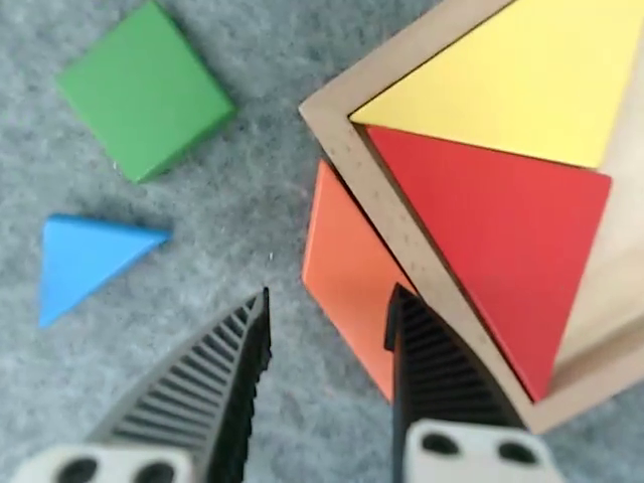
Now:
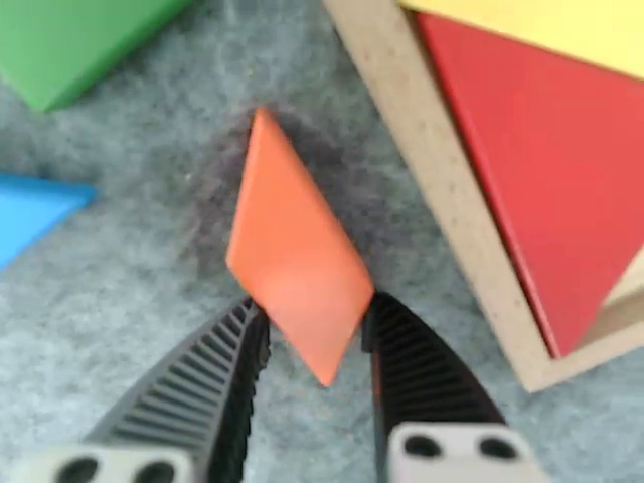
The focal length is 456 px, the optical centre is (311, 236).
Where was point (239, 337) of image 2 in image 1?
on the gripper
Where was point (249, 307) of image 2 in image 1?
on the gripper
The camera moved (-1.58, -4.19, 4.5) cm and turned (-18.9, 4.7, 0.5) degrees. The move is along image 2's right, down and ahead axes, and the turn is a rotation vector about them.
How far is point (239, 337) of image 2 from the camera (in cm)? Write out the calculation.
Same point in image 1: it moves with the camera, so can't triangulate
Estimated depth ≈ 10.3 cm
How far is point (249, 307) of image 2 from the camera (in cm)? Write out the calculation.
Same point in image 1: it moves with the camera, so can't triangulate
Estimated depth ≈ 11.9 cm
